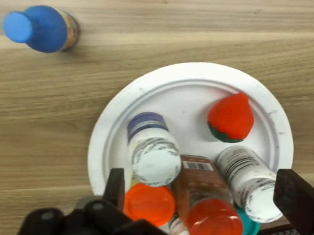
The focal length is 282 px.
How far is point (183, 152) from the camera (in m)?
0.316
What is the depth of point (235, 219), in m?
0.227
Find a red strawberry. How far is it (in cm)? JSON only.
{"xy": [232, 116], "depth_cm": 25.6}
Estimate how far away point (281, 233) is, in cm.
34.5
